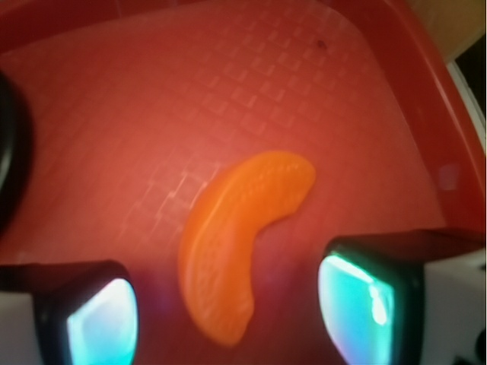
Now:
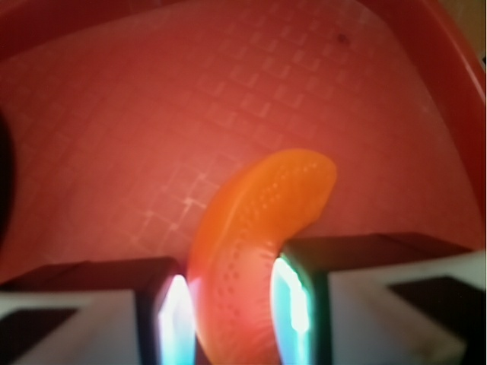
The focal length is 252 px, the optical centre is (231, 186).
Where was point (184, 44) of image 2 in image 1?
[185, 42]
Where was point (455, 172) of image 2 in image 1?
[412, 161]
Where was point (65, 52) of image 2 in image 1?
[81, 42]
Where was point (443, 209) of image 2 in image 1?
[399, 191]
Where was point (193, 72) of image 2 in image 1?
[192, 66]
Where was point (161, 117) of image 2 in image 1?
[164, 103]
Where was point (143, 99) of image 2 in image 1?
[148, 87]
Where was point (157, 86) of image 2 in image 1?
[161, 76]
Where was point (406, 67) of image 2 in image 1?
[375, 71]
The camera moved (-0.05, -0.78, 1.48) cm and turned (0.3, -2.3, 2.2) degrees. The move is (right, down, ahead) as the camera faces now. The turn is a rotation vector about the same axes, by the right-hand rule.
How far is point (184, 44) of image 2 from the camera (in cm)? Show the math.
Match in image 1: (185, 42)
Lens distortion: small
Without the rotation = (185, 42) rotated by (-0.3, 2.3, -2.2) degrees = (190, 46)
Disparity in x = 190 − 184 = 6 px, too small to triangulate
Estimated depth ≈ 8.5 cm
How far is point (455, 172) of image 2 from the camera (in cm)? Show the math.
Match in image 1: (412, 161)
Lens distortion: too large to triangulate
Estimated depth ≈ 8.0 cm
